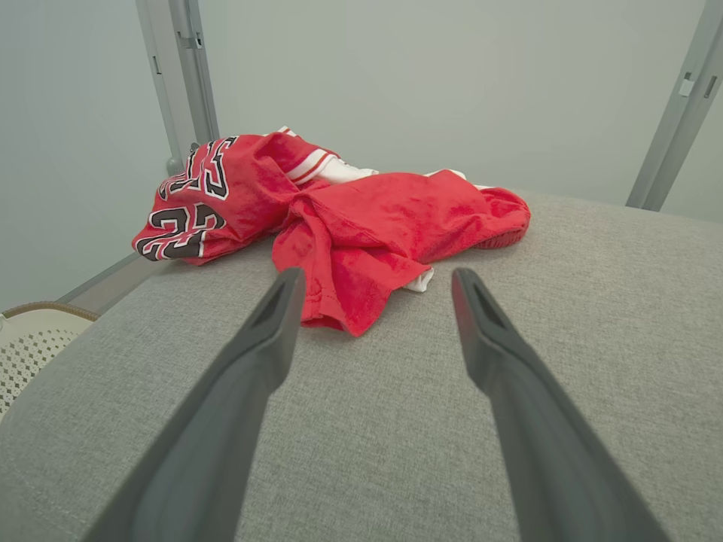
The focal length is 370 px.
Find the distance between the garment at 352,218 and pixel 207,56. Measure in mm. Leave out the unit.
812
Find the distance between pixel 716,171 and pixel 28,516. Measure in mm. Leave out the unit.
1005
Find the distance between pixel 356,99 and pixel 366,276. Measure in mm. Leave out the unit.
644
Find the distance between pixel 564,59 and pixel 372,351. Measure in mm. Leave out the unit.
671
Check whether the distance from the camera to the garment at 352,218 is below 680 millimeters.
yes
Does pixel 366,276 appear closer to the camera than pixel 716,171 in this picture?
yes
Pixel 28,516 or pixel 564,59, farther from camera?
pixel 564,59
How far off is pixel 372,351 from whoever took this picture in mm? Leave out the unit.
243
